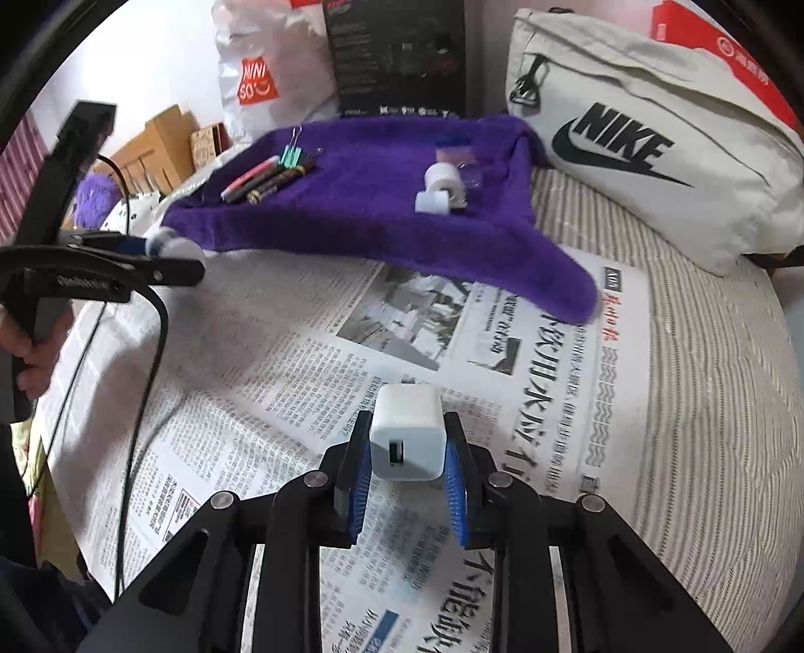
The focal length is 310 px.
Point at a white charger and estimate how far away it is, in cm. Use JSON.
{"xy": [408, 434], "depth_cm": 9.7}
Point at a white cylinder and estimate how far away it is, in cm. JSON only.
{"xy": [442, 175], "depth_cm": 20.2}
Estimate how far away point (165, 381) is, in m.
0.157
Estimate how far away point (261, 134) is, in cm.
40.4
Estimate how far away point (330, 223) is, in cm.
18.3
